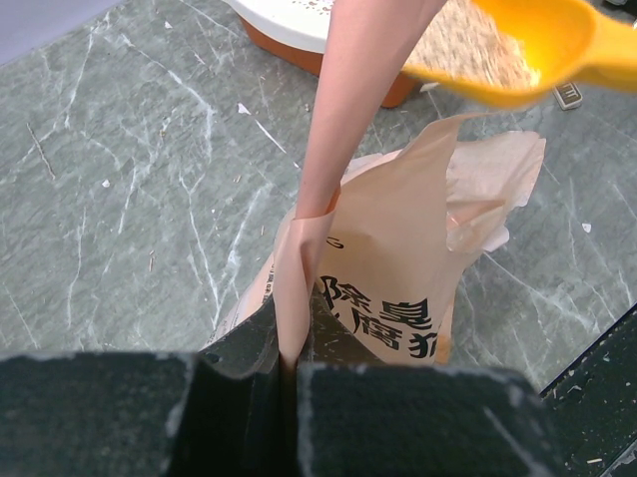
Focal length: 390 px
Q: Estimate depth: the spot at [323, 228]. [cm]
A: 9.0cm
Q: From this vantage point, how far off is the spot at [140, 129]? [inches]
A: 18.3in
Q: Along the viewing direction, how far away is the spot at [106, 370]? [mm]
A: 33mm
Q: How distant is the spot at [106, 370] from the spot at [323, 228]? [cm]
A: 6.1cm
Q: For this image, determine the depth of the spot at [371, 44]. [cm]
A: 6.5cm
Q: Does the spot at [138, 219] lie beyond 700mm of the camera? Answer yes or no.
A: no
